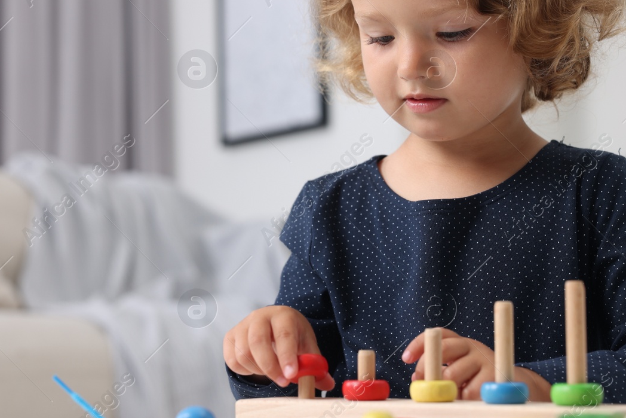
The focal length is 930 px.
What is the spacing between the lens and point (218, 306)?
2166 mm

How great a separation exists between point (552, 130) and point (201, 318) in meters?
1.50

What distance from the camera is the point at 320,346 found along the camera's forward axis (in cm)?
93

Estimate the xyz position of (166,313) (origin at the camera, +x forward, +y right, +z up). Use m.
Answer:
(2.10, -0.33, -0.24)

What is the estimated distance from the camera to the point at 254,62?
3.22 meters

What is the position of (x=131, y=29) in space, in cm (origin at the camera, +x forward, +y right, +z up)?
(347, -68, 67)

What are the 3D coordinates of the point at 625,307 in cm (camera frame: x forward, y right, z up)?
(78, 26, -8)

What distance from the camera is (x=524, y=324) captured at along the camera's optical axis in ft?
2.83

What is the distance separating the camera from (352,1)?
903 mm

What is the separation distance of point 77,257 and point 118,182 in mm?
357

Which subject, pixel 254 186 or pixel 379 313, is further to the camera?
pixel 254 186

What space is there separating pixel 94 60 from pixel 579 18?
8.66 ft

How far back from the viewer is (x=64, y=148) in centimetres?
322

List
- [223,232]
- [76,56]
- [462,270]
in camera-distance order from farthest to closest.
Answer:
[76,56] > [223,232] > [462,270]

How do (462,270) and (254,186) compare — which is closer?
(462,270)

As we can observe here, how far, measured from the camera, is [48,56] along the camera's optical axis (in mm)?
3212

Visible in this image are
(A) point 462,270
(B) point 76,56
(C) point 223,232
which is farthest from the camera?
(B) point 76,56

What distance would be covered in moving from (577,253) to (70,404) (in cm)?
127

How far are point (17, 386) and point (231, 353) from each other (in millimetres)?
1189

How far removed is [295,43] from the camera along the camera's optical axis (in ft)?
9.81

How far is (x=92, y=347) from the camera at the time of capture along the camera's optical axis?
1929 mm

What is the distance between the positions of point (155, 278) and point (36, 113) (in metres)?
0.94
